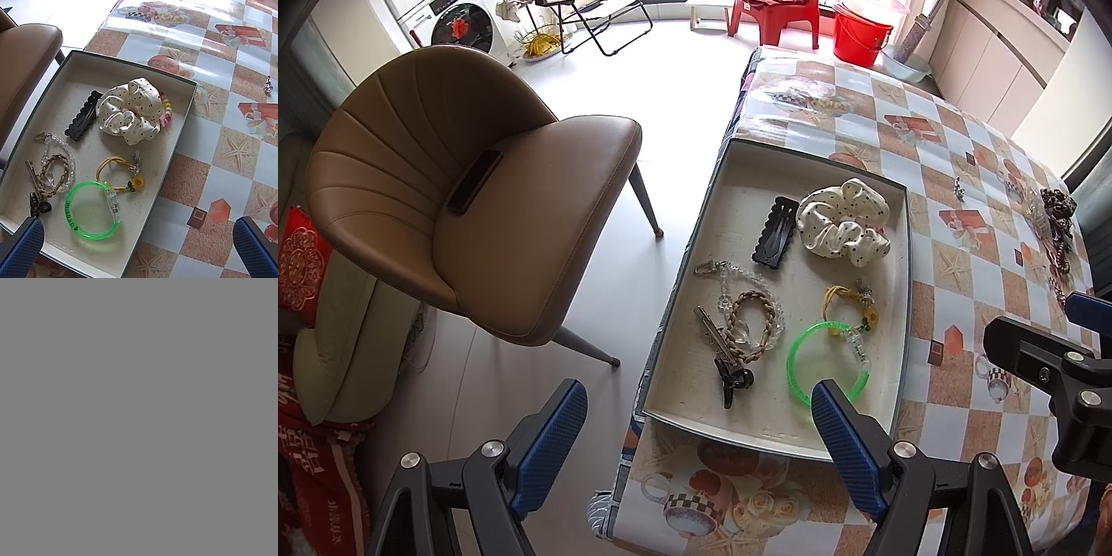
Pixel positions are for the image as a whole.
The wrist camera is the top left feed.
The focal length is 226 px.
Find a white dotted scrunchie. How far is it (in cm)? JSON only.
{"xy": [129, 116], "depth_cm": 28.3}
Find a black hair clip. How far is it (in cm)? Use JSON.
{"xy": [82, 118], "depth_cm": 32.2}
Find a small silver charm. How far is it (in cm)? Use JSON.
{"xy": [268, 85], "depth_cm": 32.6}
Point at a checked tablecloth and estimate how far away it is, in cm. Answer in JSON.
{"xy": [253, 162], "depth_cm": 29.6}
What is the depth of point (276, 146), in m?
0.30
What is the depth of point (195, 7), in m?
0.38
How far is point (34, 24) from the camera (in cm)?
58.5
